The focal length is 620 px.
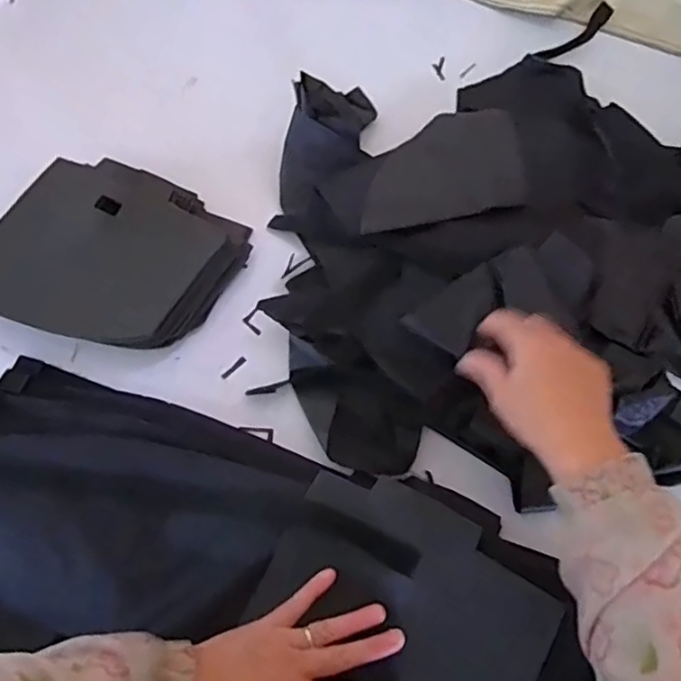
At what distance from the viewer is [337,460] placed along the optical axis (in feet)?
1.915

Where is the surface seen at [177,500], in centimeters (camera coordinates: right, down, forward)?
(-14.5, 14.3, 55.0)

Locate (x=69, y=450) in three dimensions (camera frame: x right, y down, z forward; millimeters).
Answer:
(-250, 102, 572)

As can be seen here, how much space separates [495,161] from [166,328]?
14.82 inches

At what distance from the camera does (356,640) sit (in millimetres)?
473

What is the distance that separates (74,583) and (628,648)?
1.471 ft

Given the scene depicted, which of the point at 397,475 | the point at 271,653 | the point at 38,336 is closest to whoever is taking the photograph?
the point at 271,653

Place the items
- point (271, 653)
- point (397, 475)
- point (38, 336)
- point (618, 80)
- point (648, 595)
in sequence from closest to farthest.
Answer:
point (648, 595) < point (271, 653) < point (397, 475) < point (38, 336) < point (618, 80)

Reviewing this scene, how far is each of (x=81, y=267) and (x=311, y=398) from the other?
26.2cm

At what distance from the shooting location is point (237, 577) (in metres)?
0.515

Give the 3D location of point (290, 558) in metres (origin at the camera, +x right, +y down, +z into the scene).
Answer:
(-0.041, 0.180, 0.505)

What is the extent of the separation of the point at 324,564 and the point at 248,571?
0.216 feet

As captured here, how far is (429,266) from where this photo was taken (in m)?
0.601

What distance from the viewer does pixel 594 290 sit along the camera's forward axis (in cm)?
58.1

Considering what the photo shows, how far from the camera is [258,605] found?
0.496 meters

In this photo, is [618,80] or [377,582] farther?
[618,80]

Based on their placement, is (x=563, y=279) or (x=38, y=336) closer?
(x=563, y=279)

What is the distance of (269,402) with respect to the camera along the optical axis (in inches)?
23.58

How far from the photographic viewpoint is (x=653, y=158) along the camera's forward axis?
66.3cm

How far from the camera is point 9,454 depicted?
57.8 centimetres

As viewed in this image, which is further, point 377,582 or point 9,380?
point 9,380

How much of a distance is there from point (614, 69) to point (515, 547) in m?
0.561

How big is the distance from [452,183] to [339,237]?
13.3cm
